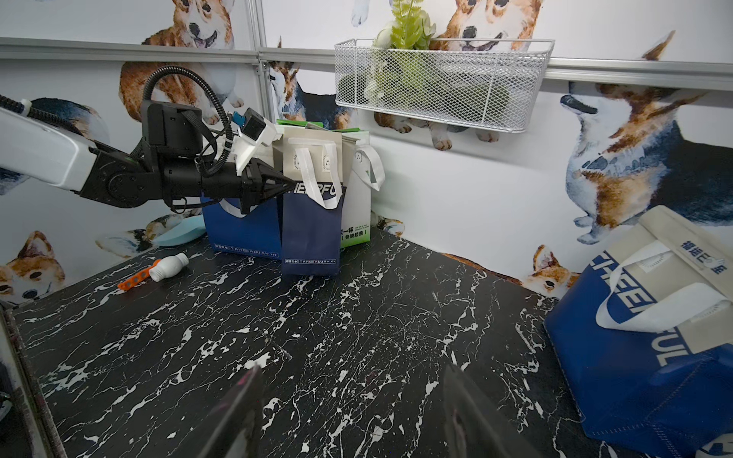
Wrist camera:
(1) Teleop check — nudging the hand 100 mm forward, would it still be short of the bag at <642, 341>?
Solution: yes
(2) Tell me whether the bag at <642, 341> is left or right of the end effector.
Solution: right
